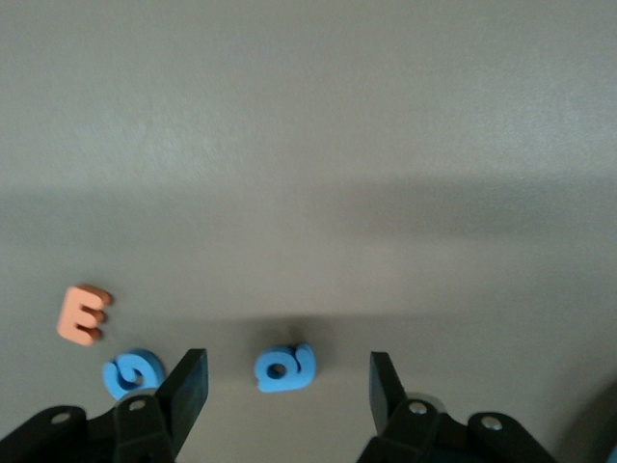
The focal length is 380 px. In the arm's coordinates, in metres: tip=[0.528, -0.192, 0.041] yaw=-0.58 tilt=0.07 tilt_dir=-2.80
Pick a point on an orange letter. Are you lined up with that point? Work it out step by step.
Orange letter: at (82, 313)
Where the gripper would land: (296, 333)
Offset right in the image ≈ -0.120 m
Offset up in the image ≈ 0.015 m
Image right, in the arm's axes = (cos(yaw), sin(yaw)) = (cos(-0.58), sin(-0.58)) = (0.836, -0.548)
Image up, in the arm's axes = (-sin(yaw), cos(yaw)) = (0.548, 0.836)
Move = offset right * image right + offset up * image up = -0.120 * (0.836, -0.548) + 0.015 * (0.548, 0.836) = (-0.092, 0.078) m
New position = tip + move = (0.528, -0.192) + (-0.092, 0.078) = (0.436, -0.114) m
Distance to move = sqrt((-0.092)^2 + 0.078^2) = 0.121 m
Lined up (within 0.02 m)? 0.121 >= 0.02, so no
